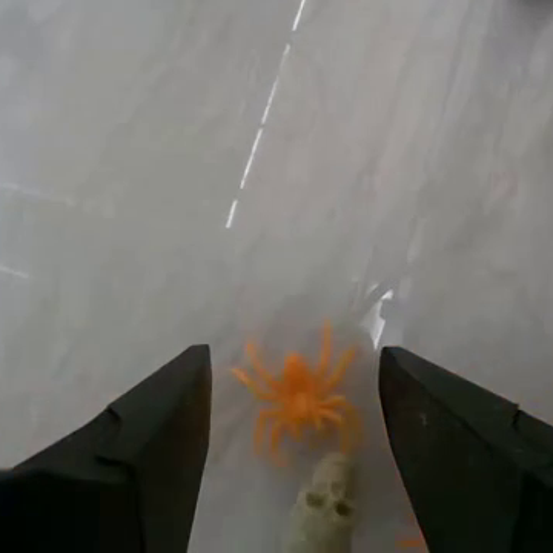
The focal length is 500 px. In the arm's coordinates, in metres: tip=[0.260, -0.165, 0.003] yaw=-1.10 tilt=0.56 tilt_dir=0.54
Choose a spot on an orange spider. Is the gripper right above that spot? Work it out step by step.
Orange spider: at (294, 392)
Where the gripper would land: (296, 369)
Gap right in the picture: about 0.000 m
Gap up in the picture: about -0.005 m
Picture right, in the arm's axes = (cos(yaw), sin(yaw)) = (cos(-1.10), sin(-1.10)) = (0.454, -0.891)
Picture up, in the arm's axes = (-sin(yaw), cos(yaw)) = (0.891, 0.454)
Move = gap right * picture right + gap up * picture up = 0.000 * (0.454, -0.891) + (-0.005) * (0.891, 0.454) = (-0.004, -0.002) m
Goal = tip + move = (0.260, -0.165) + (-0.004, -0.002) = (0.256, -0.167) m
Length of the move = sqrt((-0.004)^2 + (-0.002)^2) = 0.004 m
Lined up (within 0.02 m)? 0.004 < 0.02, so yes
